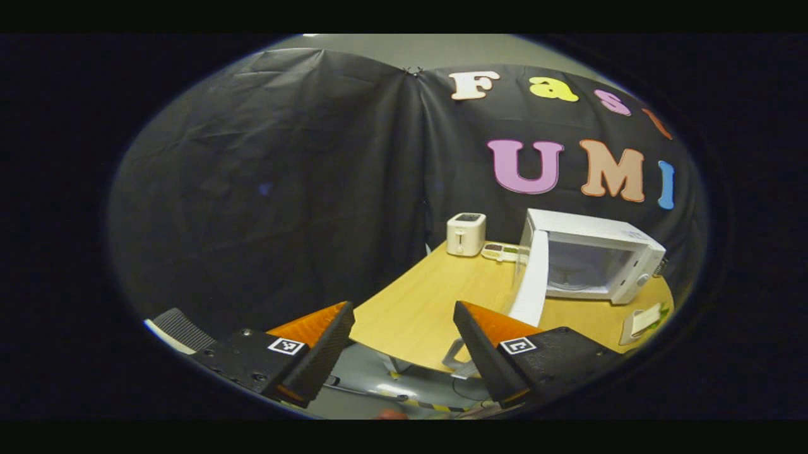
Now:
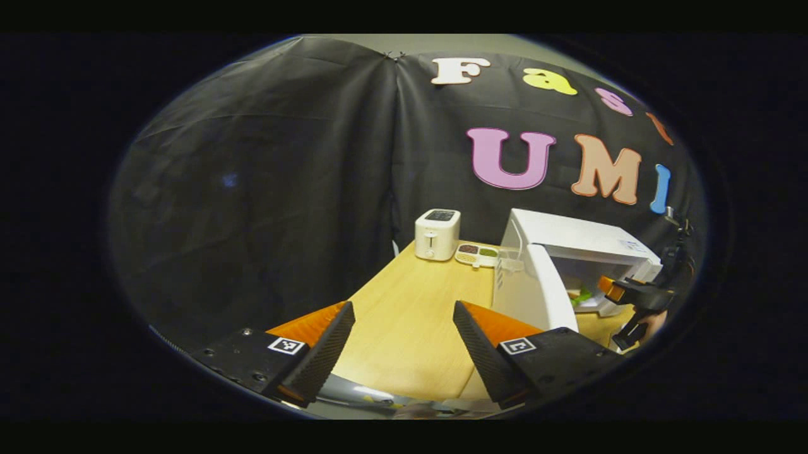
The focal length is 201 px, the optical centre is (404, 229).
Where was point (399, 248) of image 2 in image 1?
[431, 249]
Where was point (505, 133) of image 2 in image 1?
[520, 144]
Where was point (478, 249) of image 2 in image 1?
[501, 247]
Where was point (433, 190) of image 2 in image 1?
[461, 197]
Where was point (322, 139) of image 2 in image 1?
[366, 152]
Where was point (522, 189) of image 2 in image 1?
[539, 193]
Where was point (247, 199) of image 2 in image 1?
[306, 200]
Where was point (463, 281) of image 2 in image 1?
[487, 274]
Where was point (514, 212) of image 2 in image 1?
[529, 211]
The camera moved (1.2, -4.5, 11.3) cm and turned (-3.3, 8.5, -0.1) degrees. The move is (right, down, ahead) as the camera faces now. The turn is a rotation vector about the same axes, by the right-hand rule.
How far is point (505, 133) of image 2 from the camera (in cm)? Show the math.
Match in image 1: (520, 144)
Lens distortion: too large to triangulate
Depth: about 58.2 cm
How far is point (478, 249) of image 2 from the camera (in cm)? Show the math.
Match in image 1: (501, 247)
Lens distortion: too large to triangulate
Depth: about 71.1 cm
